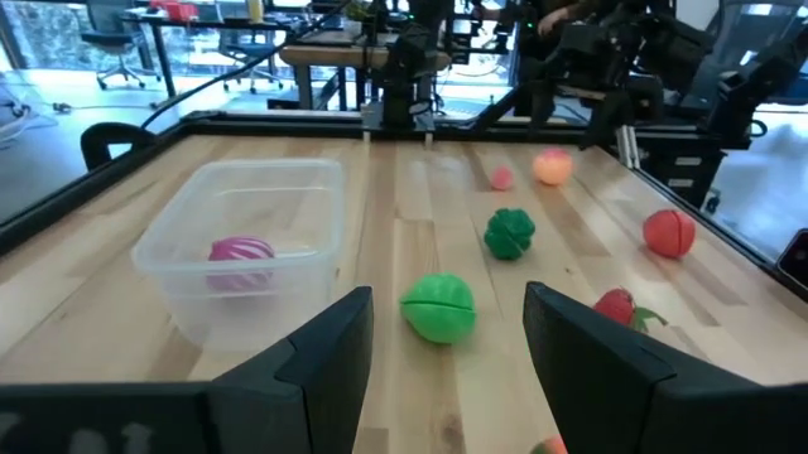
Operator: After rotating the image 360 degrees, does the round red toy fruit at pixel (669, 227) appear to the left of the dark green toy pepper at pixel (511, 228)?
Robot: No.
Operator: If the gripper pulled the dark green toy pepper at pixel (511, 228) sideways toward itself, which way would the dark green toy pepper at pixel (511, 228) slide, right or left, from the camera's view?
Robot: Left.
